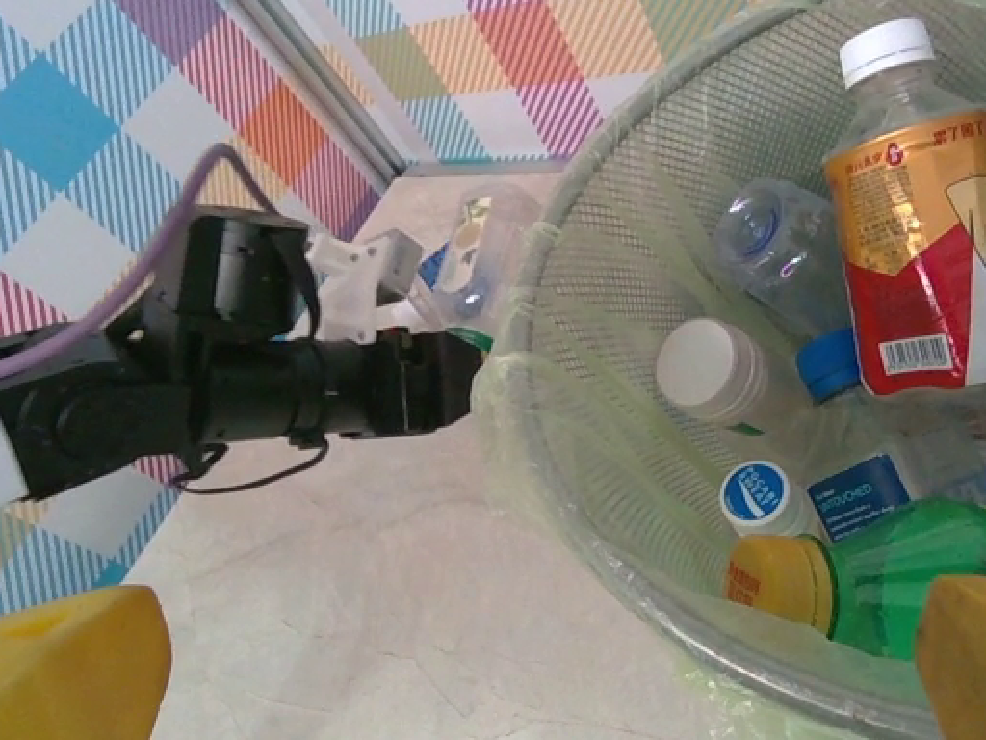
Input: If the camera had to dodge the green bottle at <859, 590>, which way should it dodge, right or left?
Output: Left.
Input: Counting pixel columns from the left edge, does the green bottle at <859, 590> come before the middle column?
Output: No.
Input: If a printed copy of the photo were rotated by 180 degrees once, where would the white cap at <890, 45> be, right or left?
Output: Left.
